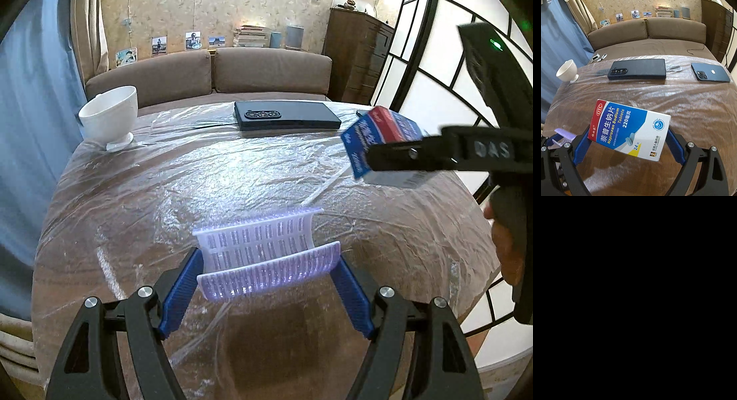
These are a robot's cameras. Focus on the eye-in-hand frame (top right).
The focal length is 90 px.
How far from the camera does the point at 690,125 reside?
0.16 meters

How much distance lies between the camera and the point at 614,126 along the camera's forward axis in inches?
3.48

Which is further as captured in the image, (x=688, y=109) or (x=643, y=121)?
(x=688, y=109)

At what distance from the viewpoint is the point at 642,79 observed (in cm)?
23.3

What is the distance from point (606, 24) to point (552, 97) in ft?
4.49

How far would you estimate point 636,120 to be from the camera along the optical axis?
0.09m

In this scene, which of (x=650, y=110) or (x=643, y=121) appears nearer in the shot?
(x=643, y=121)

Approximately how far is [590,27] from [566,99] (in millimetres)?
1532

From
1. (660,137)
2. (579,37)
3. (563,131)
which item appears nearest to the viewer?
(660,137)

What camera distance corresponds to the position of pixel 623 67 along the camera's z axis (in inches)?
9.70

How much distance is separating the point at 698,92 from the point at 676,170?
0.17m

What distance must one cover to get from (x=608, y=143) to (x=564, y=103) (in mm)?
279

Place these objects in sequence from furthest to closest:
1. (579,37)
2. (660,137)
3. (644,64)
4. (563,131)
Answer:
(579,37) → (644,64) → (563,131) → (660,137)

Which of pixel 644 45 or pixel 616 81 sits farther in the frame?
pixel 644 45

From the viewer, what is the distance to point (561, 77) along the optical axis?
0.24 m

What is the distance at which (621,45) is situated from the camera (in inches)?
47.62

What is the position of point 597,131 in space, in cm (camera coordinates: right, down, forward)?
(-4.4, 3.6, 8.7)

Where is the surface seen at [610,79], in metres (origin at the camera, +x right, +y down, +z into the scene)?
(-0.080, -0.054, 0.250)

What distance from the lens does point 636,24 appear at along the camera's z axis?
3.315 ft

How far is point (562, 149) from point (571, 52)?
131.0 cm

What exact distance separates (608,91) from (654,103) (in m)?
0.12

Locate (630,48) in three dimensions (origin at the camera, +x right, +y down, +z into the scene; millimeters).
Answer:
(-100, -657, 1116)

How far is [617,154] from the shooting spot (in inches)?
6.00
